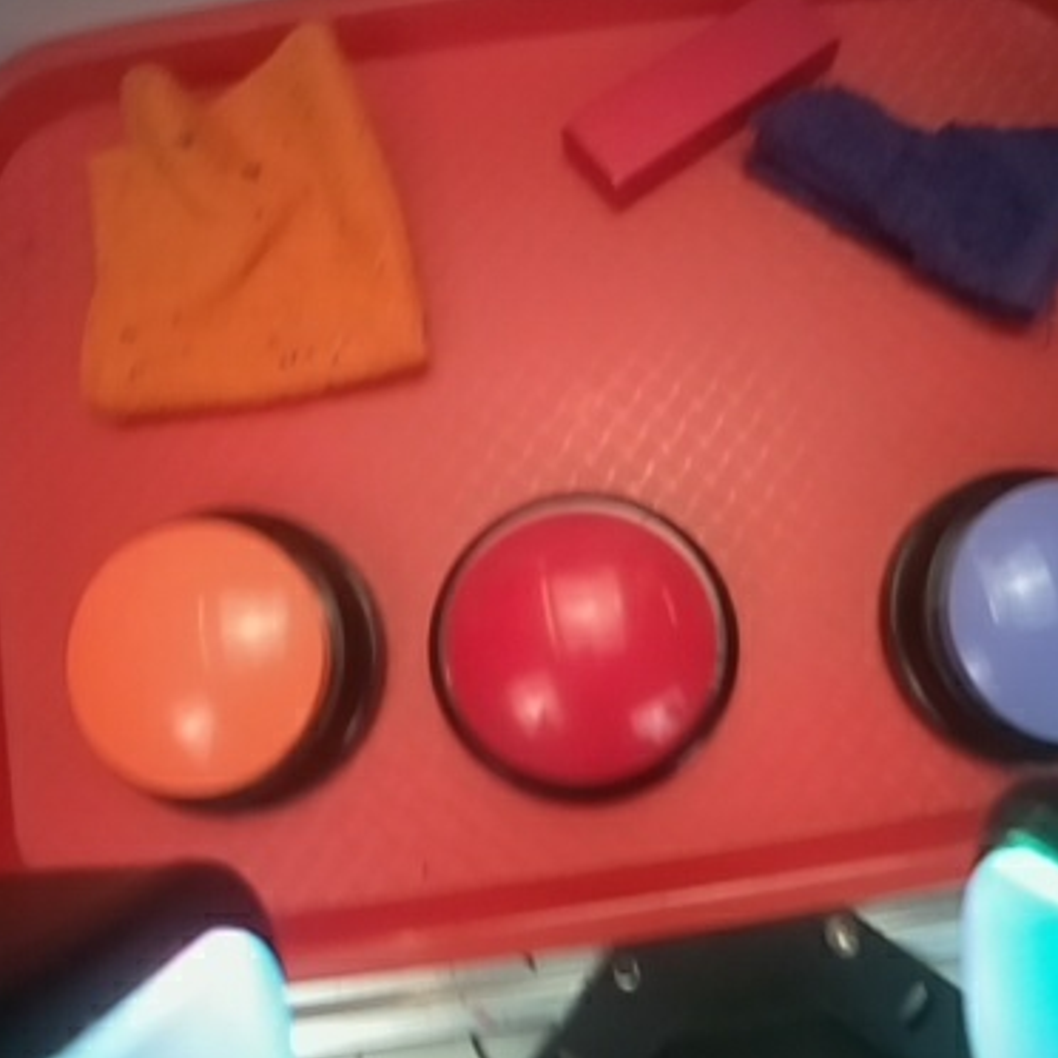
breadth of the red block: 3 cm
depth order the red button at x=584, y=621 vs the dark blue cloth - farther: the dark blue cloth
the red button at x=584, y=621 grip opening: 8 cm
